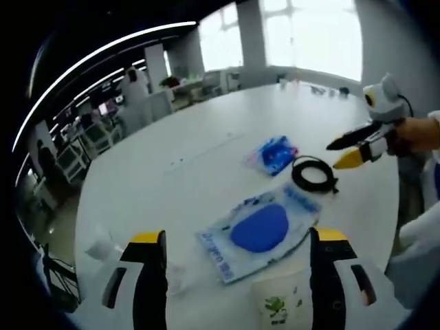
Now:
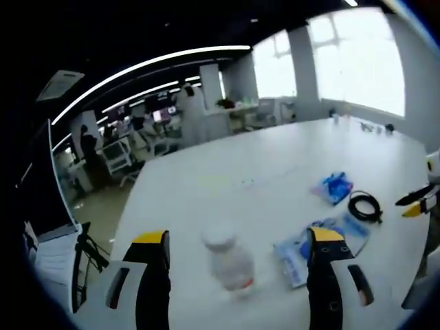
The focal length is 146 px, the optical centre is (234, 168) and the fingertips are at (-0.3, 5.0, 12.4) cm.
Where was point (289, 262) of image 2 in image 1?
[216, 254]
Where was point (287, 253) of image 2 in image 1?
[213, 242]
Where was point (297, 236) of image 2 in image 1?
[226, 218]
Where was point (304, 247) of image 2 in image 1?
[236, 233]
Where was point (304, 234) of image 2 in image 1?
[236, 215]
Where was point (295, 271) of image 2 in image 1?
[225, 263]
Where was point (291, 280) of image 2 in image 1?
[220, 274]
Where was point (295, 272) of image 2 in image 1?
[226, 265]
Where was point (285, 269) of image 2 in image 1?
[213, 263]
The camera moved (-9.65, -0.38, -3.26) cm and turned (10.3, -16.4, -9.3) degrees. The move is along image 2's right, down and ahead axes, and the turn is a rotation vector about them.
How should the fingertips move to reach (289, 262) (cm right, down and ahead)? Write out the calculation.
In image 1: (216, 254)
Lens distortion: too large to triangulate
Depth ≈ 20.9 cm
Right of the camera ≈ 9.7 cm
Down from the camera ≈ 16.8 cm
Offset = (right, down, depth) - fingertips = (9.7, 16.8, 20.9) - (-0.3, 5.0, 12.4) = (10.0, 11.8, 8.5) cm
Between the fingers? no
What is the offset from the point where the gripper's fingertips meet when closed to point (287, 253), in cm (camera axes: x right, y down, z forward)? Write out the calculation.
In image 1: (213, 242)
Lens distortion: too large to triangulate
Depth ≈ 22.9 cm
Right of the camera ≈ 9.8 cm
Down from the camera ≈ 15.8 cm
Offset = (right, down, depth) - fingertips = (9.8, 15.8, 22.9) - (-0.3, 5.0, 12.4) = (10.1, 10.8, 10.5) cm
Between the fingers? no
